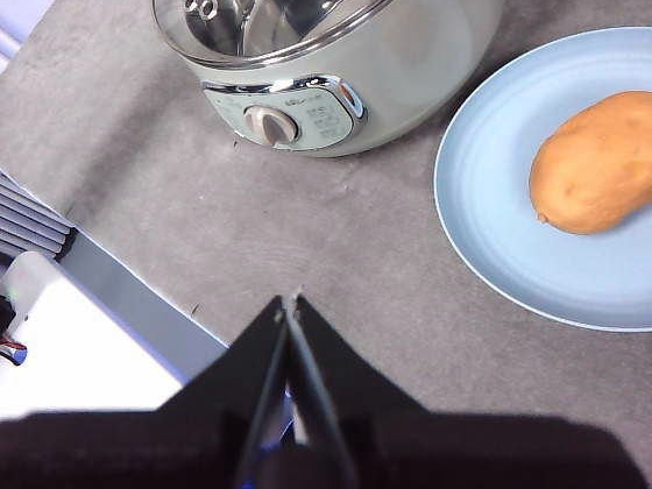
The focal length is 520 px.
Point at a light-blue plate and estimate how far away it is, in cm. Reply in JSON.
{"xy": [580, 280], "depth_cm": 31.4}
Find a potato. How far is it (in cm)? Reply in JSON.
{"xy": [590, 174], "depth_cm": 28.7}
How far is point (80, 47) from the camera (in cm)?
68.9
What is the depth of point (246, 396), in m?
0.083
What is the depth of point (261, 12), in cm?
45.0
